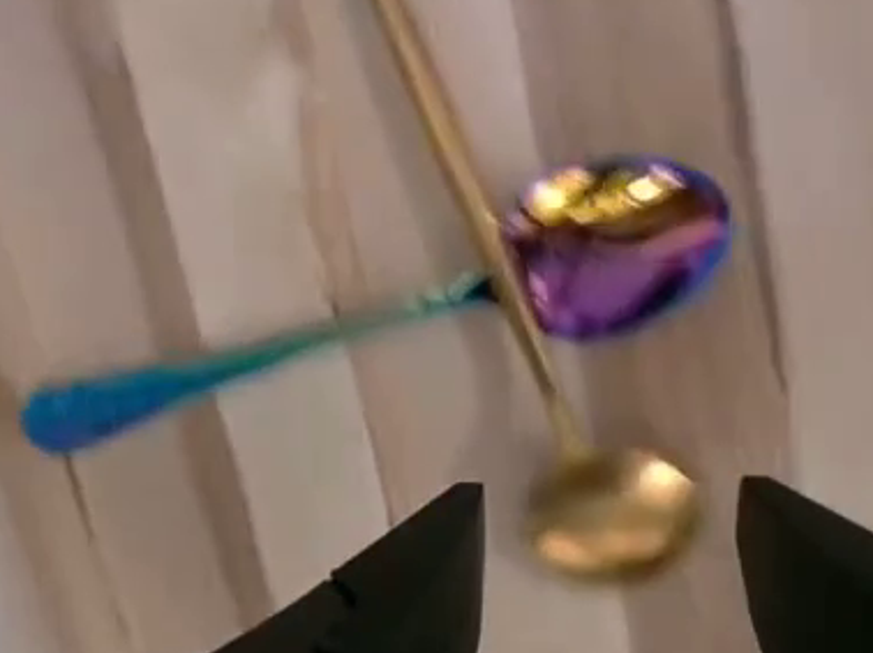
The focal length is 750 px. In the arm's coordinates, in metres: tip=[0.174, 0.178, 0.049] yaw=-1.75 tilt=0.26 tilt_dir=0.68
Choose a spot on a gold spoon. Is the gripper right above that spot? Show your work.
Gold spoon: at (603, 513)
Spot straight below the gripper: (643, 414)
Offset right in the picture ≈ -0.008 m
Offset up in the picture ≈ -0.024 m
Picture right, in the arm's axes = (cos(yaw), sin(yaw)) = (cos(-1.75), sin(-1.75)) = (-0.178, -0.984)
Picture up, in the arm's axes = (-sin(yaw), cos(yaw)) = (0.984, -0.178)
Move = offset right × picture right + offset up × picture up = -0.008 × (-0.178, -0.984) + (-0.024) × (0.984, -0.178) = (-0.022, 0.012) m
Target = tip + move = (0.174, 0.178) + (-0.022, 0.012) = (0.152, 0.190) m
Distance to move = √((-0.022)² + 0.012²) = 0.025 m
Lined up (within 0.02 m)? 0.025 ≥ 0.02, so no
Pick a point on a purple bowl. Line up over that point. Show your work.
Purple bowl: at (622, 248)
Spot straight below the gripper: (643, 414)
Offset right in the picture ≈ -0.006 m
Offset up in the picture ≈ 0.038 m
Picture right, in the arm's axes = (cos(yaw), sin(yaw)) = (cos(-1.75), sin(-1.75)) = (-0.178, -0.984)
Picture up, in the arm's axes = (-sin(yaw), cos(yaw)) = (0.984, -0.178)
Move = offset right × picture right + offset up × picture up = -0.006 × (-0.178, -0.984) + 0.038 × (0.984, -0.178) = (0.038, -0.001) m
Target = tip + move = (0.174, 0.178) + (0.038, -0.001) = (0.212, 0.177) m
Distance to move = √(0.038² + (-0.001)²) = 0.038 m
Lined up to begin with (within 0.02 m)? 0.038 ≥ 0.02, so no
